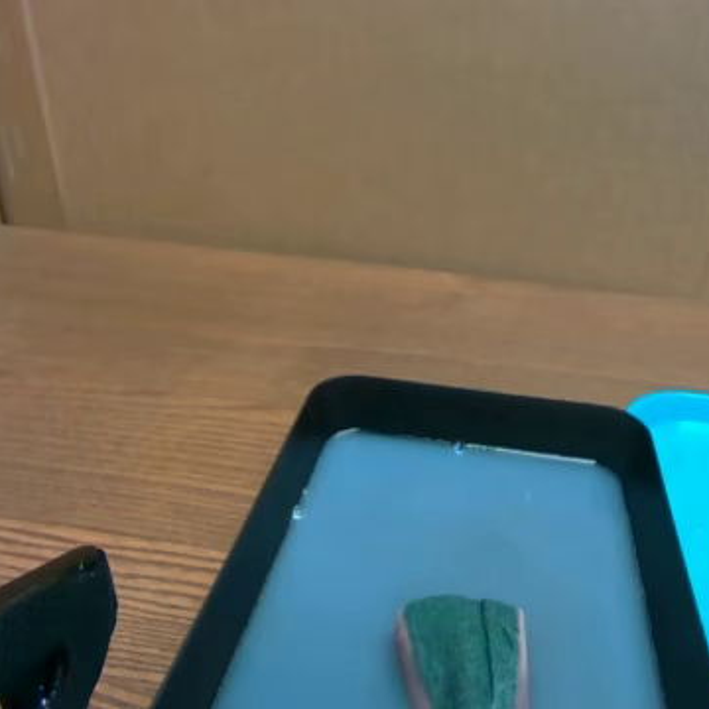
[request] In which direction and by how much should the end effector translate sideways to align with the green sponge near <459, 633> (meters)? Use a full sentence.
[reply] Measured sideways from the fingers, the position of the green sponge near <459, 633> is 0.013 meters to the right.
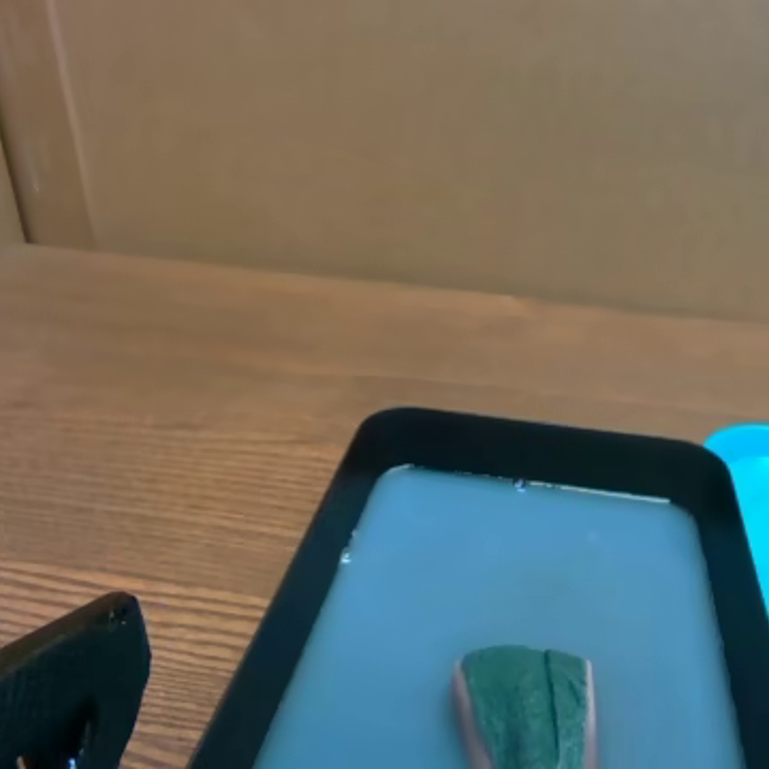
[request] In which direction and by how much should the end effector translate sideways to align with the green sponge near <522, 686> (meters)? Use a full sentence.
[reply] Measured sideways from the fingers, the position of the green sponge near <522, 686> is 0.013 meters to the right.
